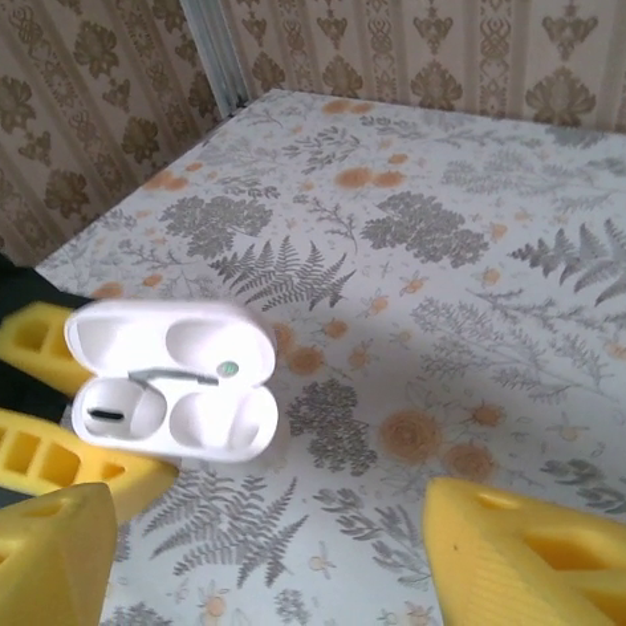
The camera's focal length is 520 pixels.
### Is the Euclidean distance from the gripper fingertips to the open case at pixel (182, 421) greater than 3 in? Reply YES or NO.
NO

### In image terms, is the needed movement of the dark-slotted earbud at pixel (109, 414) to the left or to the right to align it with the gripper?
Right

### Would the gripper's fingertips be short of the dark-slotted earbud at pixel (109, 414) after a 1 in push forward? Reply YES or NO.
YES

